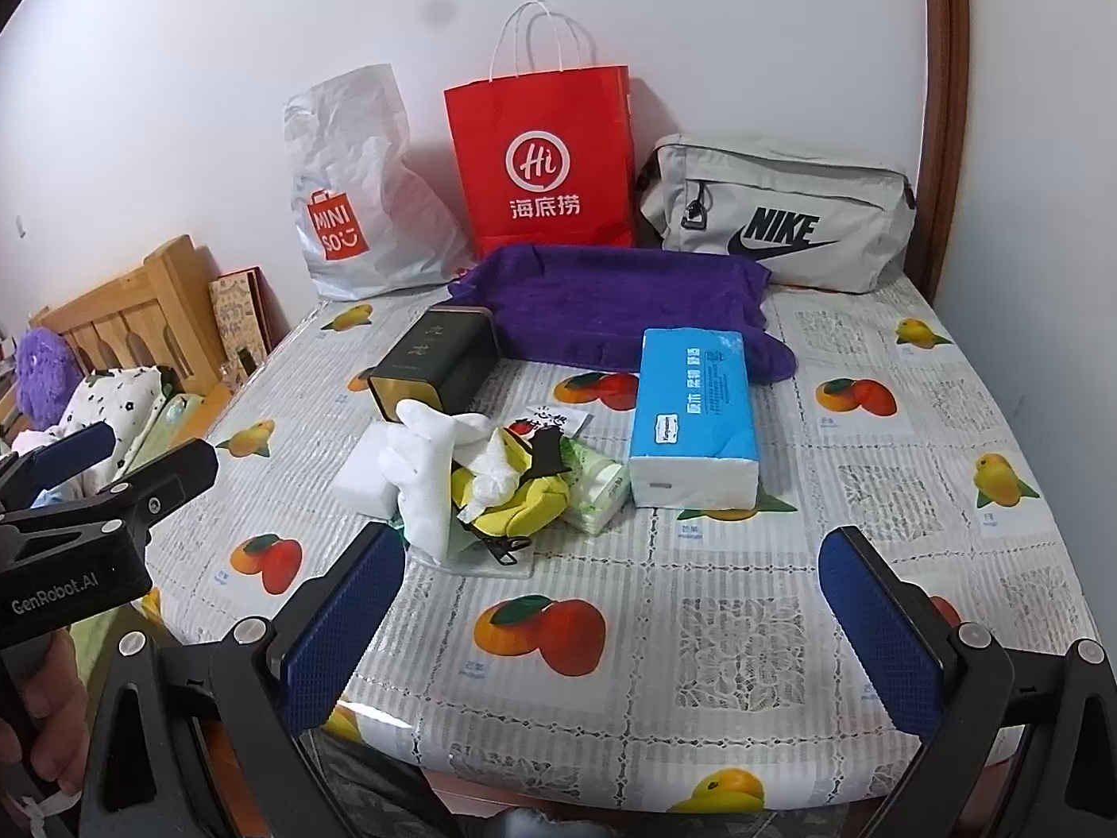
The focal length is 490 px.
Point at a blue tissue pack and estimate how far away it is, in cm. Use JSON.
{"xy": [692, 450], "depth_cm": 31.7}
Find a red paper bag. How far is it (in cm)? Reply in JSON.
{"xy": [543, 145], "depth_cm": 56.6}
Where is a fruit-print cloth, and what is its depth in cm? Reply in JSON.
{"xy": [728, 662], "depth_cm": 25.0}
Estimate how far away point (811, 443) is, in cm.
38.7
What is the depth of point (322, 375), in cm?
51.3
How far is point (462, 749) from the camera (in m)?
0.216
